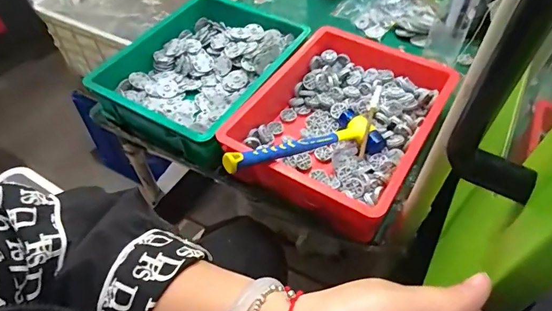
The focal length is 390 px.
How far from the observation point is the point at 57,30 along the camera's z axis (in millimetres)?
1093

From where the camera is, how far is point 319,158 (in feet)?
2.124

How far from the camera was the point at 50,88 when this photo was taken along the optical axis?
1.689 metres

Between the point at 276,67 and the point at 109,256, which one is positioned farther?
the point at 276,67

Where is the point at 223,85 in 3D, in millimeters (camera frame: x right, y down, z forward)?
(-99, -131, 740)

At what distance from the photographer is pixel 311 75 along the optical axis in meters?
0.733

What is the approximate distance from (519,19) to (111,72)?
662mm

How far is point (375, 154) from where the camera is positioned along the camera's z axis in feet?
2.063

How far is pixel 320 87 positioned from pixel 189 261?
1.712 feet

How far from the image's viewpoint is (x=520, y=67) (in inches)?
7.77

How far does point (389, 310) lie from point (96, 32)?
108.8cm

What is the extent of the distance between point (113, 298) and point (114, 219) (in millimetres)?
54

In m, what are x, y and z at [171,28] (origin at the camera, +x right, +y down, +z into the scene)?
(-0.208, -0.253, 0.784)

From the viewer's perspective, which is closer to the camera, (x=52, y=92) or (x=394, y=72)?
(x=394, y=72)

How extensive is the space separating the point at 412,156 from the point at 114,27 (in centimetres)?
111.0

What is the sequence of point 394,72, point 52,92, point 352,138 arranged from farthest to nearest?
point 52,92
point 394,72
point 352,138

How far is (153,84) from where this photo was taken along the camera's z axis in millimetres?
734

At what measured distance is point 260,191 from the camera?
2.024 ft

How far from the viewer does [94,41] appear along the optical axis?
107.9cm

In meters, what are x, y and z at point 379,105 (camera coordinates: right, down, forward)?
(0.174, -0.084, 0.659)

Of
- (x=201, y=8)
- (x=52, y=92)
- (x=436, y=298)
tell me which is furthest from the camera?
(x=52, y=92)

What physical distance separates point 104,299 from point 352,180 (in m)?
0.402

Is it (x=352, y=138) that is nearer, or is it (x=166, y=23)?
(x=352, y=138)
